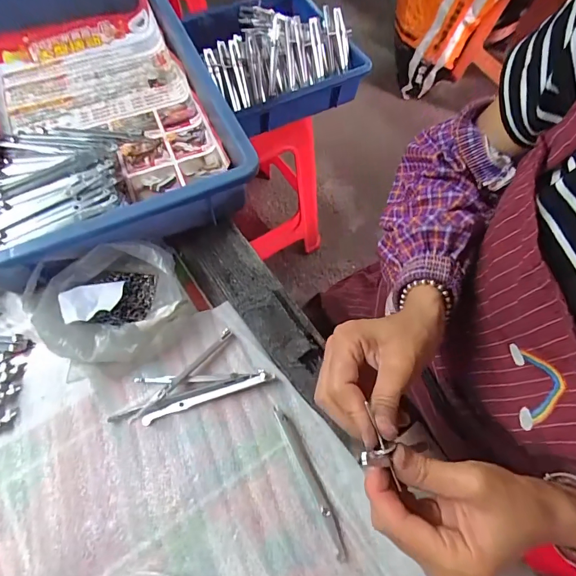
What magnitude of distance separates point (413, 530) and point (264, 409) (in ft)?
0.529

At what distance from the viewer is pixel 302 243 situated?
1085mm

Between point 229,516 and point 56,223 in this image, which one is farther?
point 56,223

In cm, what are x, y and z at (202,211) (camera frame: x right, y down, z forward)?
(-9.0, -8.0, 40.2)

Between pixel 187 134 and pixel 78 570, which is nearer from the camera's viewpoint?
pixel 78 570

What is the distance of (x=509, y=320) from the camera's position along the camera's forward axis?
303mm

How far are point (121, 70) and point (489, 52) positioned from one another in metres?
1.368

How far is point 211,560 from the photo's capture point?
299 millimetres

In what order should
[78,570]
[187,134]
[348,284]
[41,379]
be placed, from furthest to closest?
[348,284] > [187,134] > [41,379] > [78,570]

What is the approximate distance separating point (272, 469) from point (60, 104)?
506 mm

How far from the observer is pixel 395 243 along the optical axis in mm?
356

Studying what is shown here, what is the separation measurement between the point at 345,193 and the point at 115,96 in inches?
31.90

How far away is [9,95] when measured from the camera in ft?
1.618

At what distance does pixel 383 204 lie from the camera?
3.871 ft

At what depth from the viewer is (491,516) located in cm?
22.0

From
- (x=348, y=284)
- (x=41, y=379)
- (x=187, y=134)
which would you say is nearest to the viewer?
(x=41, y=379)

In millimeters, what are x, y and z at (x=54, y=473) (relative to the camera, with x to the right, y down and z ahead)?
(-195, 155, 320)

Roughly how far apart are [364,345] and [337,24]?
2.094 feet

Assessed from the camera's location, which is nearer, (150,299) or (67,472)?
(67,472)

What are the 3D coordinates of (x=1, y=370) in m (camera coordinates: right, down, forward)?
(-0.262, 0.075, 0.351)

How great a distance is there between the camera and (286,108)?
26.03 inches

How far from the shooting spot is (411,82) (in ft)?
4.581

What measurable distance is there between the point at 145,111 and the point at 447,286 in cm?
42.8
